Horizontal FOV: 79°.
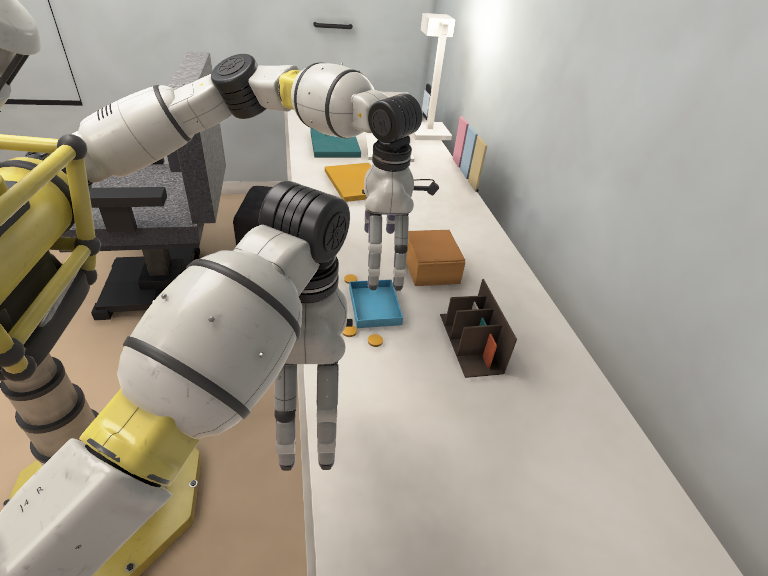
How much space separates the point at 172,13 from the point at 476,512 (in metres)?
2.781

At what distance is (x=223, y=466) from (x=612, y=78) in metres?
1.740

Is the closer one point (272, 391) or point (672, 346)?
point (672, 346)

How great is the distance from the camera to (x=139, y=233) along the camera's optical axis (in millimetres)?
1823

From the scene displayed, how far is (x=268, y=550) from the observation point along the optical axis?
144.7 cm

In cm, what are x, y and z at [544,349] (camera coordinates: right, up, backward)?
(41.0, -15.7, -118.3)

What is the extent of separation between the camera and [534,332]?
1229mm

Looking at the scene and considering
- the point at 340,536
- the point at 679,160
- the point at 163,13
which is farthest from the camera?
the point at 163,13

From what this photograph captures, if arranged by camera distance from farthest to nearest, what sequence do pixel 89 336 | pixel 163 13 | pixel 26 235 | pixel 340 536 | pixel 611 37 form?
pixel 163 13 > pixel 89 336 > pixel 611 37 > pixel 26 235 > pixel 340 536

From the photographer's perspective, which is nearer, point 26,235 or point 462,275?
point 26,235

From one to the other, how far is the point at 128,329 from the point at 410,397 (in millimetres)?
1640

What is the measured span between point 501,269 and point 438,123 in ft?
3.896

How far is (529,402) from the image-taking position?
1048 millimetres

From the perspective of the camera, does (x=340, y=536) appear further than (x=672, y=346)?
No

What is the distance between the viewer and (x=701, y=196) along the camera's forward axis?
1011 millimetres

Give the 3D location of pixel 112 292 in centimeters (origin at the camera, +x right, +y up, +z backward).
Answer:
(-128.8, -2.1, -219.9)

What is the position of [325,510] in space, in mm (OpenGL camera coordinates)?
(-104, -396, -825)

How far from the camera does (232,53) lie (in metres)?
2.625

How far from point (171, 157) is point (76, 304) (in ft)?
2.921

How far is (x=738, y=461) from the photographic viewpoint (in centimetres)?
95.8

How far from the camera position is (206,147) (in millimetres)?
1756

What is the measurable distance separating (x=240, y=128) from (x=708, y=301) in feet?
8.788

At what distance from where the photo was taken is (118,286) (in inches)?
88.00
